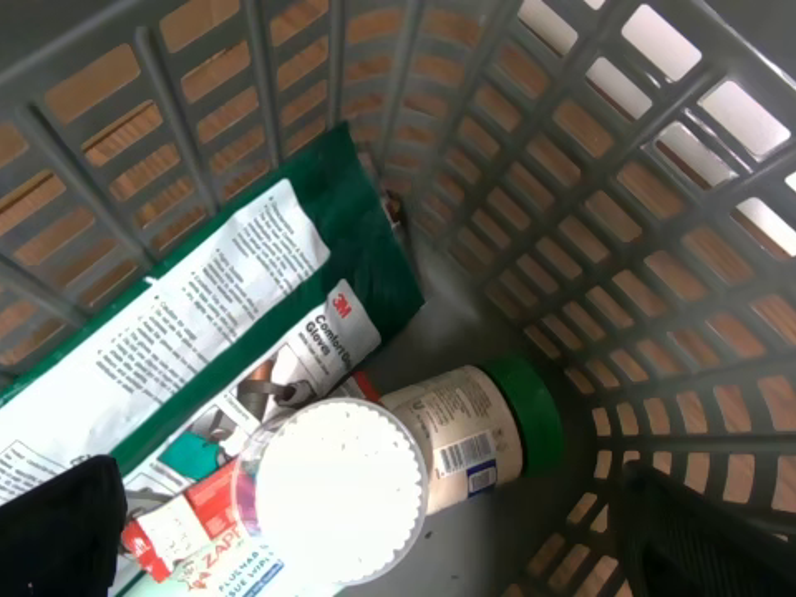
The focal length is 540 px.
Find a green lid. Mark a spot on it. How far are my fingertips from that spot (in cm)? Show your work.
Where the fingertips would meet: at (355, 490), depth ≈ 9.5 cm
Green lid: at (521, 387), depth ≈ 28.6 cm
Forward = object depth − fingertip depth = 28.6 − 9.5 = 19.1 cm
Right of the fingertips ≈ 8.6 cm
Down from the fingertips ≈ 1.3 cm
Distance = √(forward² + right² + down²) = √(19.1² + 8.6² + 1.3²) = 21.0 cm
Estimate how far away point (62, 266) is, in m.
0.190
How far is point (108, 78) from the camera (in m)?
0.146
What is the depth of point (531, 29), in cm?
19.9
